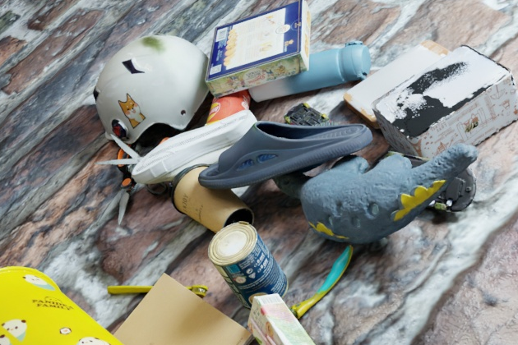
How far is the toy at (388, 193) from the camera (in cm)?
104.1
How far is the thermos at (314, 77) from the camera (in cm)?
134.0
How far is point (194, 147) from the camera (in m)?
1.25
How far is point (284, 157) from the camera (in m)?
1.08
